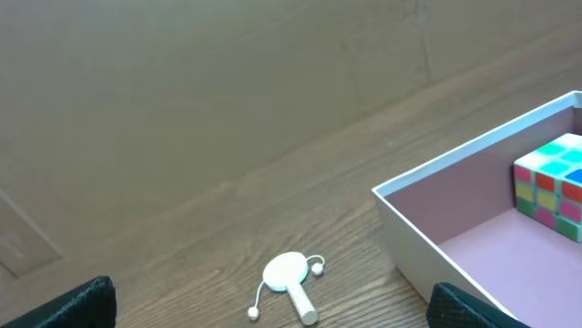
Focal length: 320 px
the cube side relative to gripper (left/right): right
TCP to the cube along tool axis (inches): 6.1
